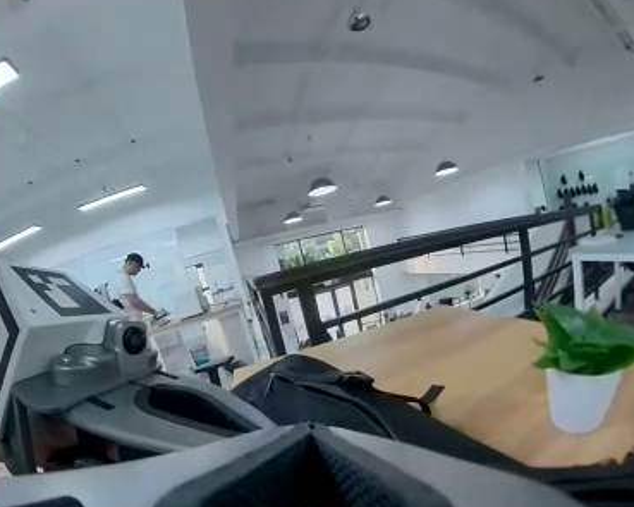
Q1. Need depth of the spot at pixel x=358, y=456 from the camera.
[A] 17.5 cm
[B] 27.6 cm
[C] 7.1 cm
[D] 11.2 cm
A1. C

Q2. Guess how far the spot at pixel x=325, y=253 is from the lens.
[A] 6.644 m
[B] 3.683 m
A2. A

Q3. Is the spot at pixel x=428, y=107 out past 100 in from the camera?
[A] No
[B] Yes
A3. B

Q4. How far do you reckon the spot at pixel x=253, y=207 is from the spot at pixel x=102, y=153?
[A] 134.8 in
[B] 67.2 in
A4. A

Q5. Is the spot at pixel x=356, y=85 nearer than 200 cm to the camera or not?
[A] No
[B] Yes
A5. A

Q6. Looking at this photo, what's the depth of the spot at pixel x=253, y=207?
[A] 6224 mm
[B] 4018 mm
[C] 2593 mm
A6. A

